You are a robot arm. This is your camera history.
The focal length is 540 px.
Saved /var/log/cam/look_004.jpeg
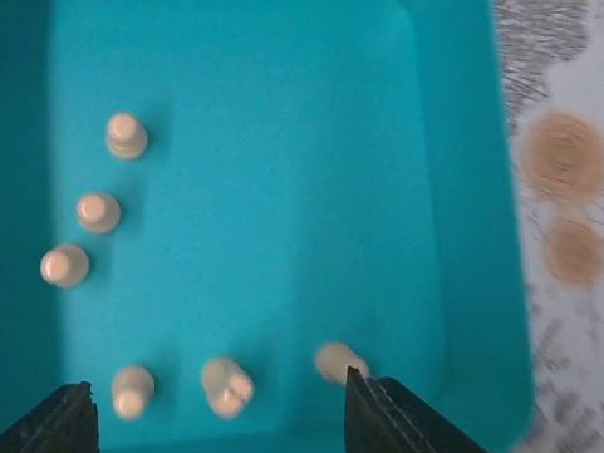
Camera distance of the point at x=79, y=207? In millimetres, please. 180 mm
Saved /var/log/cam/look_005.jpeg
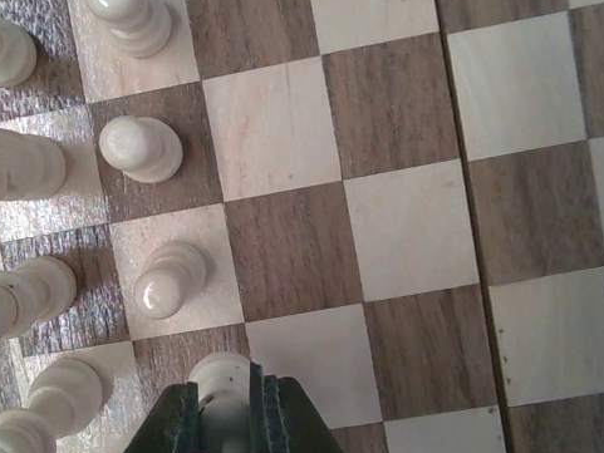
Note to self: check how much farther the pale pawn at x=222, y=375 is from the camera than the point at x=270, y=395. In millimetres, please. 20 mm
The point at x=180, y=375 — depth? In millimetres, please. 136 mm
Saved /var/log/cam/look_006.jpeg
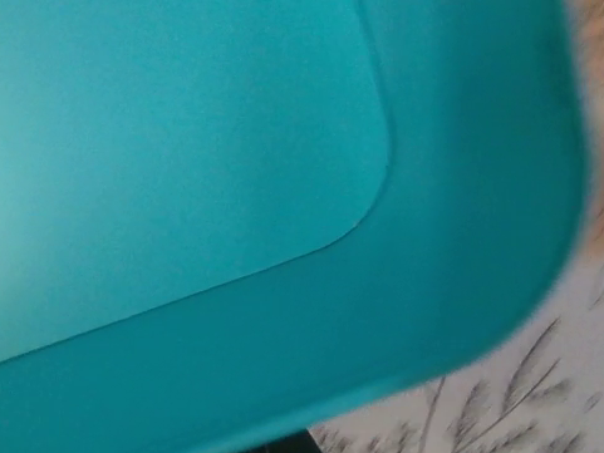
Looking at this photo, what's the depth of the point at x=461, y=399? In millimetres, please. 133 mm
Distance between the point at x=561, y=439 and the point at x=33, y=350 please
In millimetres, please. 128 mm
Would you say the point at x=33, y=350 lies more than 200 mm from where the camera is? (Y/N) N
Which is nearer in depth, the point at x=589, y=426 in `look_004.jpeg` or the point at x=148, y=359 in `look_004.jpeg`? the point at x=148, y=359 in `look_004.jpeg`
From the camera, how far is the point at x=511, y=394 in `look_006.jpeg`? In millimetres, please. 136 mm
